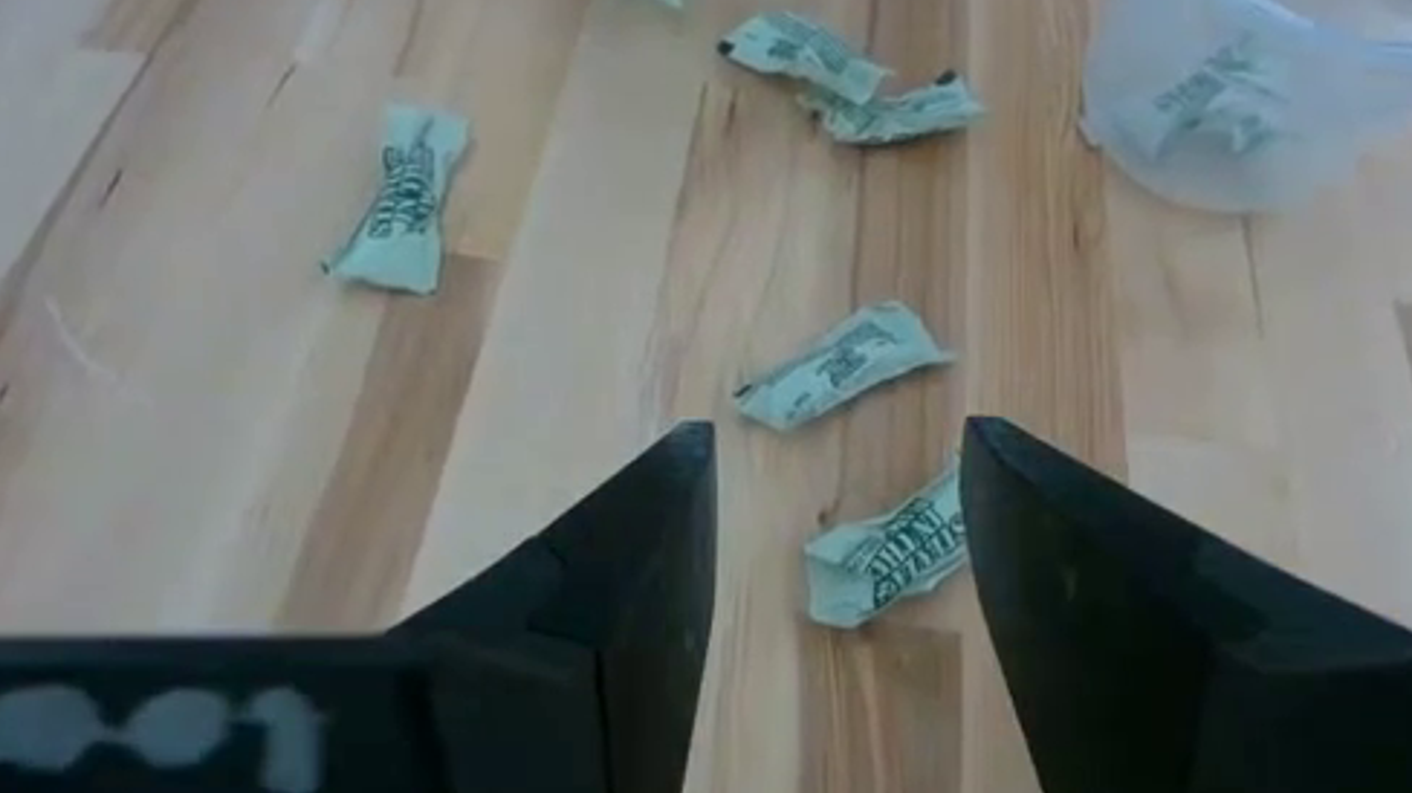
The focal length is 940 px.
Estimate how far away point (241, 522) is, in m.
0.223
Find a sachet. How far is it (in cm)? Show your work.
Position in the image: (889, 551)
Edges: (873, 519), (916, 595)
Size in the image = sqrt((916 - 873)**2 + (595 - 519)**2) = 87 px
Real size ~ 2.0 cm
Distance = focal length * real size / size in the image = 940 * 2.0 / 87 = 21.6 cm
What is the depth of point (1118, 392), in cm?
25.9
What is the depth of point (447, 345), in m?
0.251
